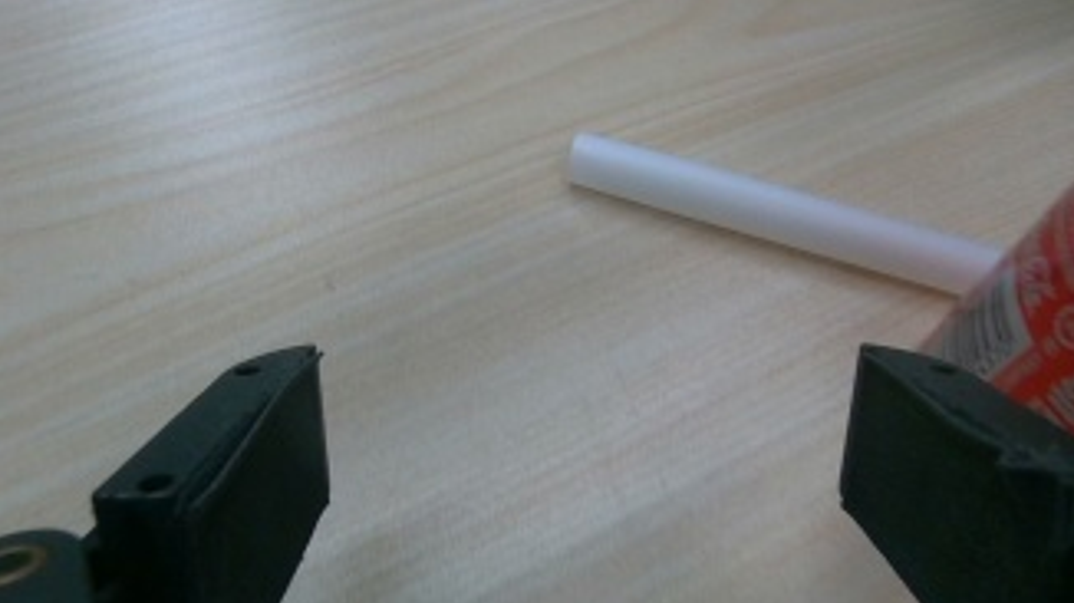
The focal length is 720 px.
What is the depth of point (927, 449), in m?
0.08
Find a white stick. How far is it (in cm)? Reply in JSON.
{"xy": [894, 248], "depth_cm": 15.6}
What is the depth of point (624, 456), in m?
0.13
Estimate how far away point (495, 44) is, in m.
0.20
